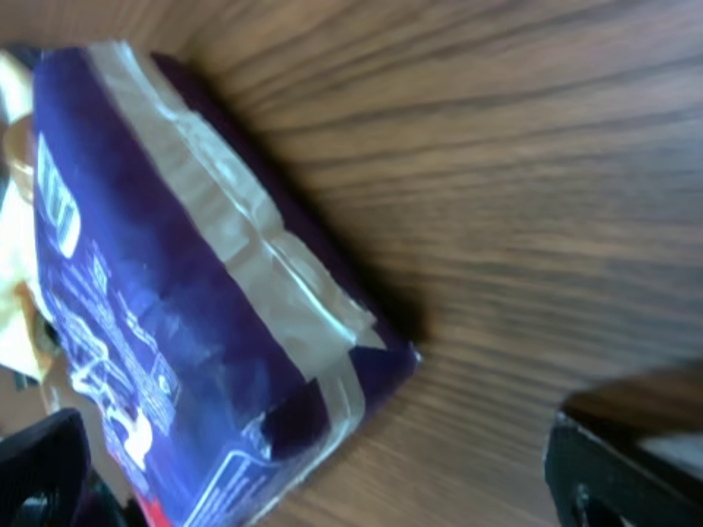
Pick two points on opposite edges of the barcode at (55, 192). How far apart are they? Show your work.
Actual size ≈ 2.8 cm
Edge pixels: (38, 145), (75, 247)
Size in pixels = √((75 - 38)² + (247 - 145)²) = 109 px
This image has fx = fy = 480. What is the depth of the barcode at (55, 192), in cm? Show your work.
Distance = focal length · actual size / size in pixels = 480 · 2.8 / 109 = 12.3 cm
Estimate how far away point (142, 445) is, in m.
0.130
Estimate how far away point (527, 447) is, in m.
0.103
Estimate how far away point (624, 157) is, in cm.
7.4
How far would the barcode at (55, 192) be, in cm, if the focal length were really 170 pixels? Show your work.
Distance = focal length · actual size / size in pixels = 170 · 2.8 / 109 = 4.4 cm
